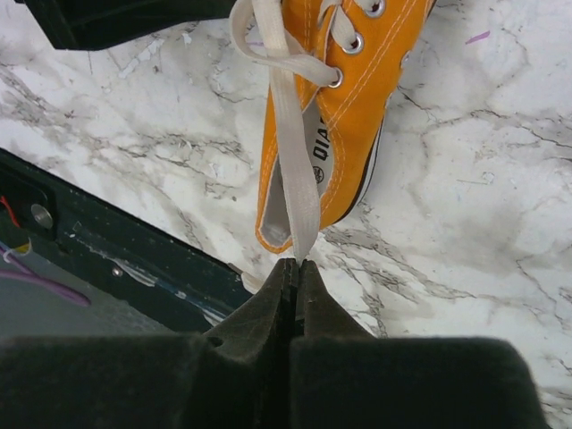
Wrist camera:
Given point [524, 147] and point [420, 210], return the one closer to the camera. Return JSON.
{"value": "point [524, 147]"}

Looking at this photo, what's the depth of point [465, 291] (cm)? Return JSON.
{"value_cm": 25.9}

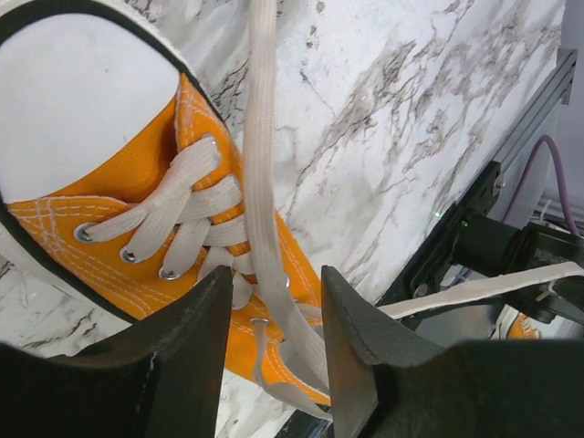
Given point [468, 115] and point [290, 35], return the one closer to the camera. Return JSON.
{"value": "point [290, 35]"}

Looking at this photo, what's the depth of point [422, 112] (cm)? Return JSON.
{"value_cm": 31.9}

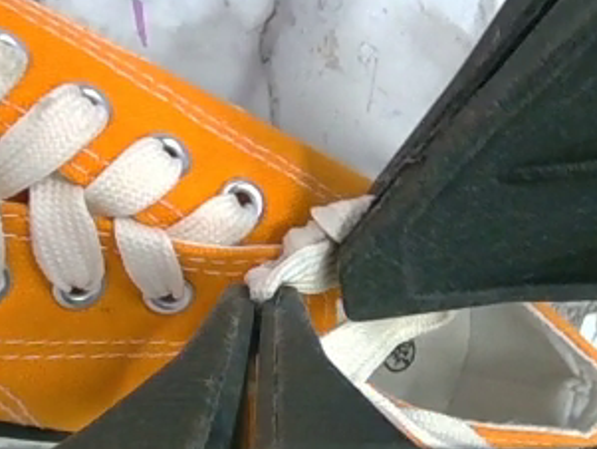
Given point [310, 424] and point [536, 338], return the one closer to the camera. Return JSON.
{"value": "point [310, 424]"}

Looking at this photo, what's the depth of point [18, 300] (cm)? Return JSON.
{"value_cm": 15.2}

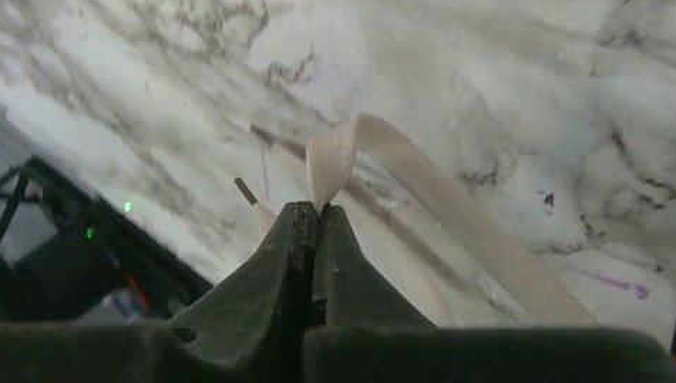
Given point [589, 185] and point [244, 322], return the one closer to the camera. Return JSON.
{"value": "point [244, 322]"}

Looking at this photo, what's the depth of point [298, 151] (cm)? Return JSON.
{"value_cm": 26.8}

